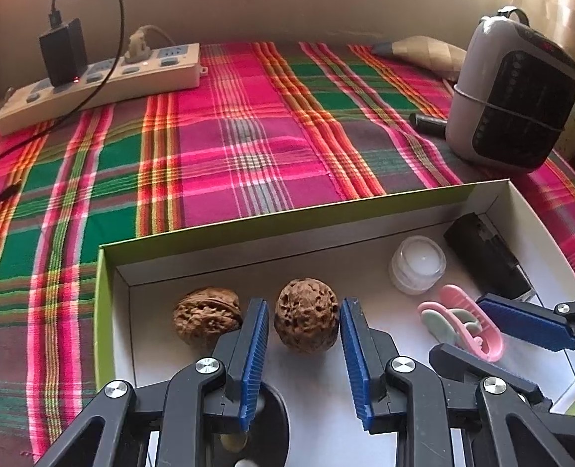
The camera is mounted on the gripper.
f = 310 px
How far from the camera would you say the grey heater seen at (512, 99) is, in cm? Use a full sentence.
The distance between the lens and the grey heater seen at (512, 99) is 17.0 cm.
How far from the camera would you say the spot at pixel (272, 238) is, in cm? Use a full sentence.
The distance between the lens and the spot at pixel (272, 238) is 14.3 cm.
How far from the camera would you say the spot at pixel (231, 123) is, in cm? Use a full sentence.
The distance between the lens and the spot at pixel (231, 123) is 23.0 cm.
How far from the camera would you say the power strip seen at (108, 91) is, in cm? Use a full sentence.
The distance between the lens and the power strip seen at (108, 91) is 24.2 cm.
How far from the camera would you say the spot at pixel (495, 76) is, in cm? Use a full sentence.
The distance between the lens and the spot at pixel (495, 76) is 16.2 cm.
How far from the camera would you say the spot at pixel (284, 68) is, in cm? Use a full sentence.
The distance between the lens and the spot at pixel (284, 68) is 31.2 cm.
